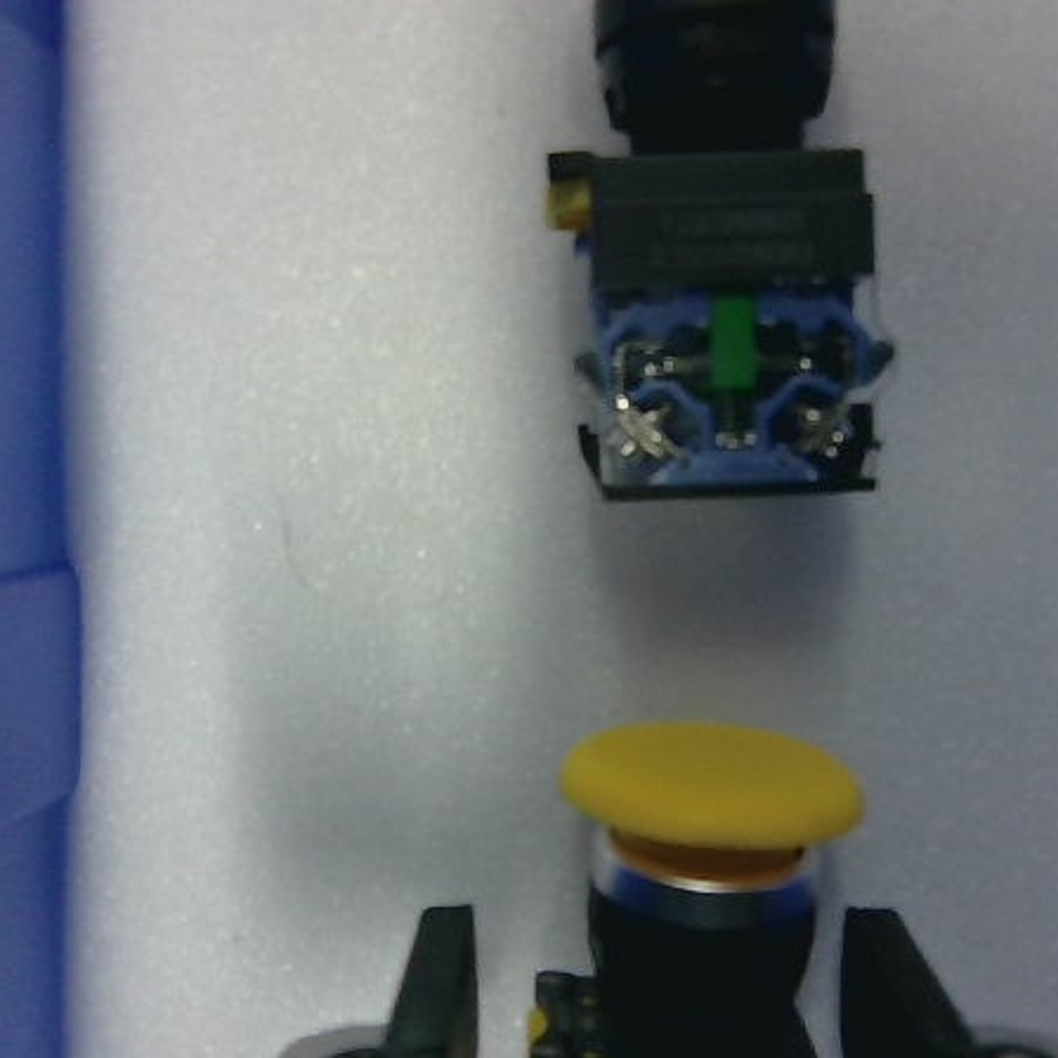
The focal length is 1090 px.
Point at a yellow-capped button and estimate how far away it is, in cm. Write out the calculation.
Pixel: (674, 780)
Opposite edges: (562, 776), (859, 794)
Size in the image = √((859 - 562)² + (794 - 776)²) = 298 px
Physical size ≈ 3.8 cm
Distance from the camera = focal length × physical size / size in the image = 1090 × 3.8 / 298 = 13.9 cm
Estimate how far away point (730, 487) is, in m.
0.128
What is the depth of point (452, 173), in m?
0.153
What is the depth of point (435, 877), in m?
0.162
